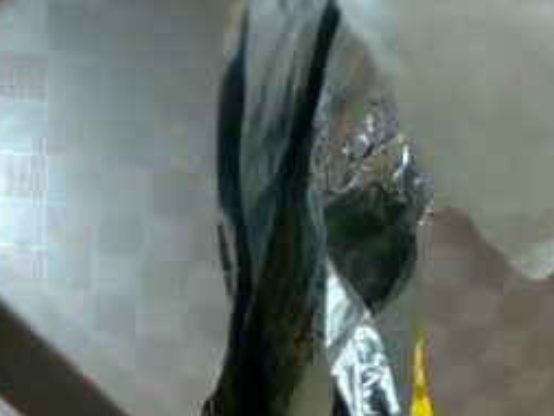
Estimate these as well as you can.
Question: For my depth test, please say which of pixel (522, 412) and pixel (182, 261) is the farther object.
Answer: pixel (522, 412)

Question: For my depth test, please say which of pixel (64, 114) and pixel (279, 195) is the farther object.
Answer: pixel (64, 114)

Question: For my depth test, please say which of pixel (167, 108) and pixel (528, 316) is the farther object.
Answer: pixel (528, 316)

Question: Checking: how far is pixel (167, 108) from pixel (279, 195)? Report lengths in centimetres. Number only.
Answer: 10

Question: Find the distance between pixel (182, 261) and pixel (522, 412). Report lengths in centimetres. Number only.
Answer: 12

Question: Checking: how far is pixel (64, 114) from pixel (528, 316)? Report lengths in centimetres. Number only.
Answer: 14

